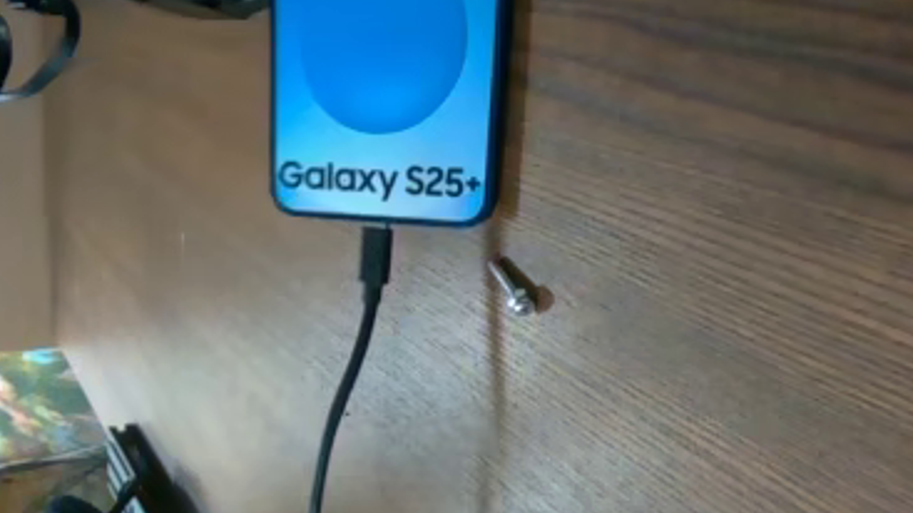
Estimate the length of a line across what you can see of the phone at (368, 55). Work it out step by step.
Real size: about 7.4 cm
Endpoints: (272, 50), (505, 63)
Size in the image = sqrt((505 - 272)^2 + (63 - 50)^2) = 233 px
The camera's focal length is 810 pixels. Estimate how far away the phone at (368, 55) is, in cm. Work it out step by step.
Depth = focal length * real size / size in the image = 810 * 7.4 / 233 = 25.7 cm
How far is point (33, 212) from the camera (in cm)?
89.8
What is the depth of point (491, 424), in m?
0.265
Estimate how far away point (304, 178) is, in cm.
26.3
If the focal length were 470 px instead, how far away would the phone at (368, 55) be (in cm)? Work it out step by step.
Depth = focal length * real size / size in the image = 470 * 7.4 / 233 = 14.9 cm
